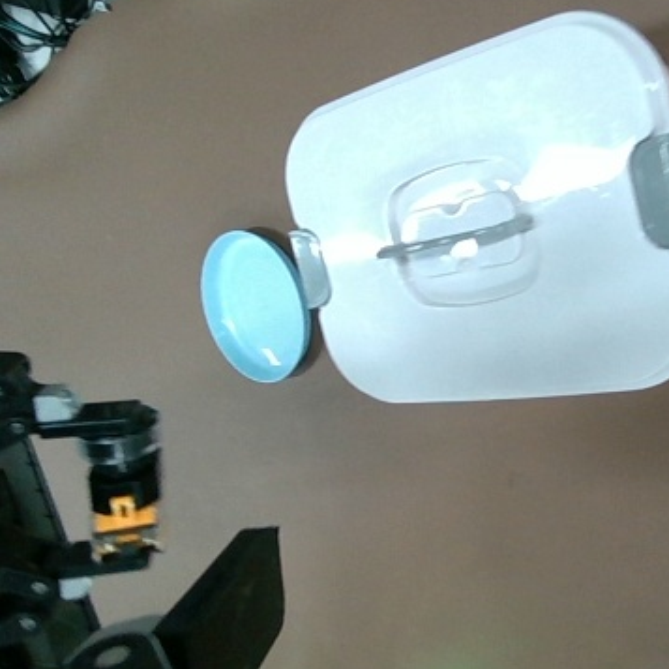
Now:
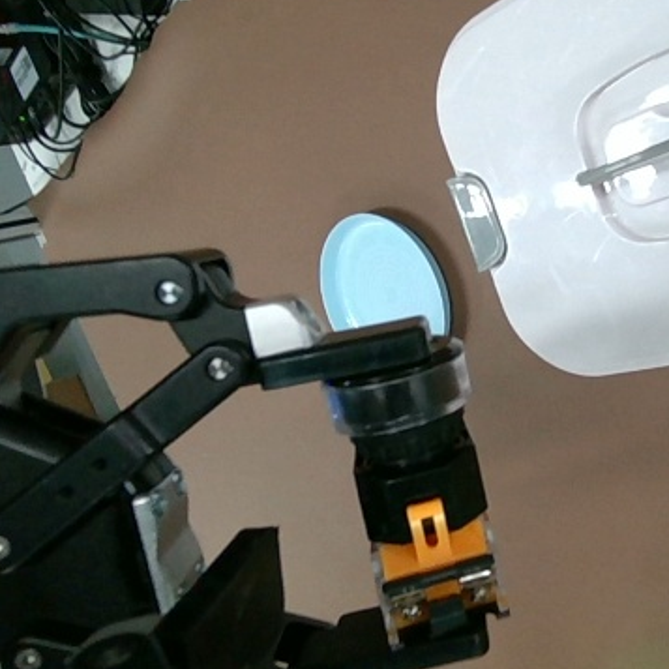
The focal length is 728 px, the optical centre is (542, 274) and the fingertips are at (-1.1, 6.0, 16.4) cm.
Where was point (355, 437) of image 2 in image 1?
[91, 463]
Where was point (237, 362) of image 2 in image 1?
[26, 424]
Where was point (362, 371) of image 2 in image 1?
[97, 434]
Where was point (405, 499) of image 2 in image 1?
[111, 495]
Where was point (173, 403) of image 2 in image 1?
out of view
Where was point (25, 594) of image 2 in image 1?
out of view
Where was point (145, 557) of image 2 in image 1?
out of view
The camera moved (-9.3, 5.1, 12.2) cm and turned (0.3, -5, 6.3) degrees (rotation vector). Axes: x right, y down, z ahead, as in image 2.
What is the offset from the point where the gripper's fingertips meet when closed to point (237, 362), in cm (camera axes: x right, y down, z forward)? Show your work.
Same point in image 1: (26, 424)
Lens distortion: too large to triangulate
Depth ~ 18.7 cm
Right of the camera = (x - centre x) * depth / focal length = (237 - 542) * 18.7 / 728 = -7.8 cm
Down from the camera = (y - centre y) * depth / focal length = (362 - 274) * 18.7 / 728 = 2.3 cm
From the fingertips = (right, down, depth) - fingertips = (-7.8, 2.3, 18.7) - (-1.1, 6.0, 16.4) = (-6.7, -3.7, 2.3) cm
Between the fingers? no
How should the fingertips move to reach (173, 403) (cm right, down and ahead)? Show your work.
Same point in image 1: out of view, so can't triangulate
Depth ~ 18.9 cm
Right of the camera = (x - centre x) * depth / focal length = (173 - 542) * 18.9 / 728 = -9.6 cm
Down from the camera = (y - centre y) * depth / focal length = (403 - 274) * 18.9 / 728 = 3.3 cm
From the fingertips = (right, down, depth) - fingertips = (-9.6, 3.3, 18.9) - (-1.1, 6.0, 16.4) = (-8.5, -2.7, 2.5) cm
Between the fingers? no
